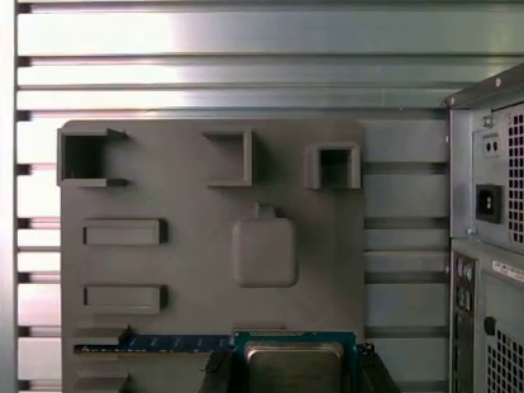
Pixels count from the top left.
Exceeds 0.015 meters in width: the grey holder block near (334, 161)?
Yes.
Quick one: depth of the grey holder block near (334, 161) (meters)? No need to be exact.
0.35 meters.
